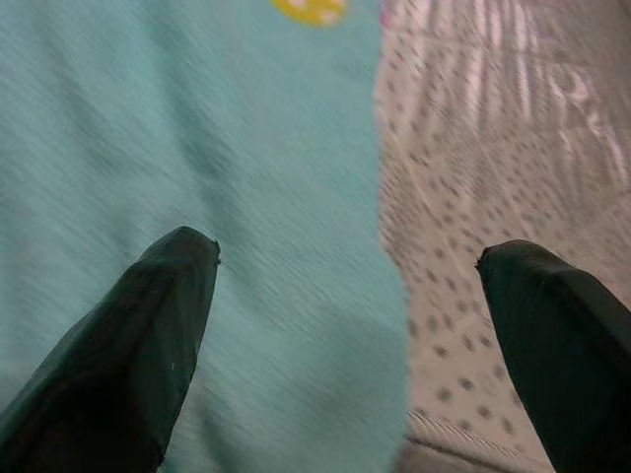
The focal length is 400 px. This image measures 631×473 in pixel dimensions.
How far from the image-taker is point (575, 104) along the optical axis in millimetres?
481

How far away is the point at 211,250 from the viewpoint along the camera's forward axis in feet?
0.312

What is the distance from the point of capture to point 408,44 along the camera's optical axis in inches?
11.18

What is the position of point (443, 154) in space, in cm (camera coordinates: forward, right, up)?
(26.1, 8.2, 5.2)

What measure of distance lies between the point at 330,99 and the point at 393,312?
109mm

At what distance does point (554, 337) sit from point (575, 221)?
0.334 m

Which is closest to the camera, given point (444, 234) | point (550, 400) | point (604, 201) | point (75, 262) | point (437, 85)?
point (550, 400)

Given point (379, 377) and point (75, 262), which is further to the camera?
point (379, 377)

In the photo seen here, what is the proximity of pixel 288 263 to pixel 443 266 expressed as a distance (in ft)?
0.353

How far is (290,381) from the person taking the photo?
0.124 metres

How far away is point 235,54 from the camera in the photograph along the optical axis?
6.56 inches

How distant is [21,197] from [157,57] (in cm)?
7.2

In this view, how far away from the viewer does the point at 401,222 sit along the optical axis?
20.7 cm

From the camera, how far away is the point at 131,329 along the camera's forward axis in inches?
2.38

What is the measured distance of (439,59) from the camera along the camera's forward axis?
12.05 inches

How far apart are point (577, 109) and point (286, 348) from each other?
51.4cm

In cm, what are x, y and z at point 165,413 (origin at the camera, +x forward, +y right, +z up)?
(7.1, -2.8, -3.3)

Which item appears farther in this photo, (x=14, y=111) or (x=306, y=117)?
(x=306, y=117)

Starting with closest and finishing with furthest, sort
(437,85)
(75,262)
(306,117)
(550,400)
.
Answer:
(550,400)
(75,262)
(306,117)
(437,85)

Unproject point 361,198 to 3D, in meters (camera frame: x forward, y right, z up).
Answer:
(0.187, 0.021, 0.016)

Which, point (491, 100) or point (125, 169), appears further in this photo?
point (491, 100)

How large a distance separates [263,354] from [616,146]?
1.977 ft

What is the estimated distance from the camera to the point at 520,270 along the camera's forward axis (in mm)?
83
